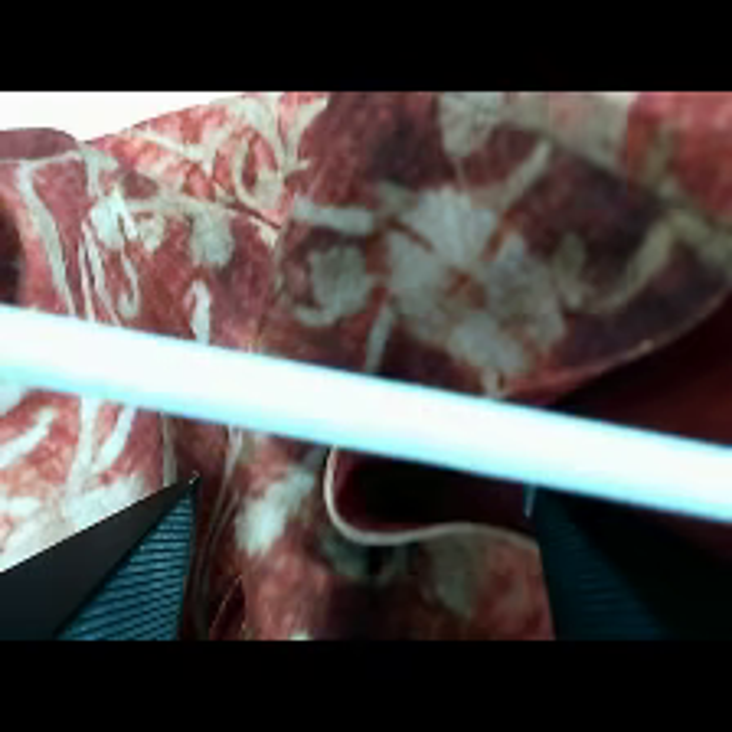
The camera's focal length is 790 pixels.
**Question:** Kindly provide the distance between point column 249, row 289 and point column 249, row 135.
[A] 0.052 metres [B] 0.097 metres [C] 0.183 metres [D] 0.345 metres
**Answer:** A

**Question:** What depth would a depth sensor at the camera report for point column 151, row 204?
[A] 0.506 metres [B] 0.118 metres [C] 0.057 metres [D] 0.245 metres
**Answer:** D

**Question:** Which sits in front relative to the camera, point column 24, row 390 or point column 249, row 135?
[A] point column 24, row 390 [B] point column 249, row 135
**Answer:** A

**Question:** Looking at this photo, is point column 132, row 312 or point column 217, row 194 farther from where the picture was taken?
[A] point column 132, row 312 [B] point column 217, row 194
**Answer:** B

